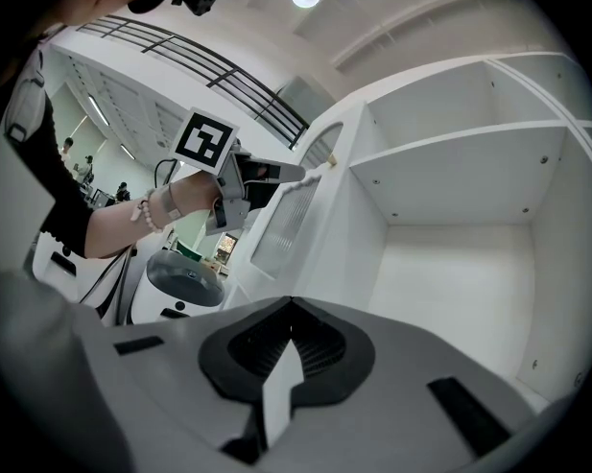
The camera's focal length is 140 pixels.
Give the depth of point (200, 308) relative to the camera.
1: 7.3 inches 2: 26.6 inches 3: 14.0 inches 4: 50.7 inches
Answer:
2
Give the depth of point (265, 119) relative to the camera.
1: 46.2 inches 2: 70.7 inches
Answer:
2
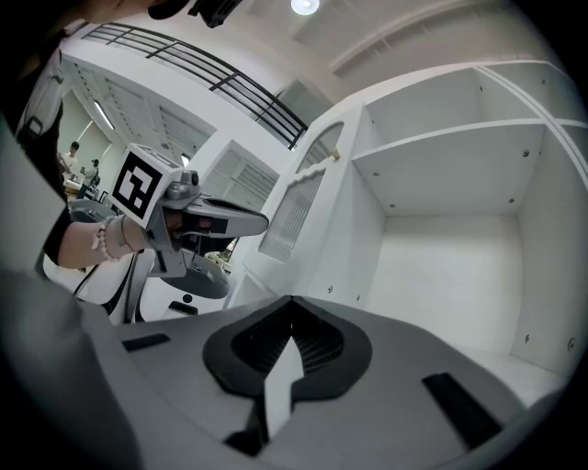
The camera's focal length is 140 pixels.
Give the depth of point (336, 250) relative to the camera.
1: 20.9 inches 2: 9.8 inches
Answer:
2
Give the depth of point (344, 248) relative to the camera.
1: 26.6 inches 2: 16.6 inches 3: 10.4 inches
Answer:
3
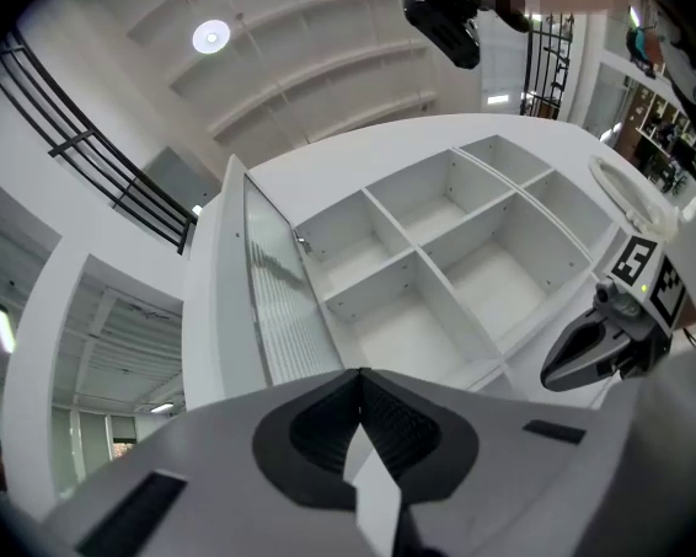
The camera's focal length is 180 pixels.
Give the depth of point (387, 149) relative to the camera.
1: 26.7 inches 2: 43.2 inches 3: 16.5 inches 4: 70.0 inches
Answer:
2
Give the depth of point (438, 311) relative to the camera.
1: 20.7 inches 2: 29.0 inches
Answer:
1
